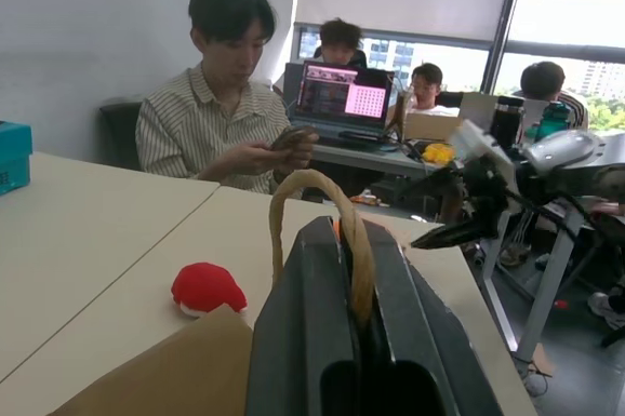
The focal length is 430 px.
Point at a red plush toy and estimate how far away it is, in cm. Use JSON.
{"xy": [204, 286], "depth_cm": 43.5}
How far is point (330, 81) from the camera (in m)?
1.30
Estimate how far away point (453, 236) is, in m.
0.45
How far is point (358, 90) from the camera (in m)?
1.27
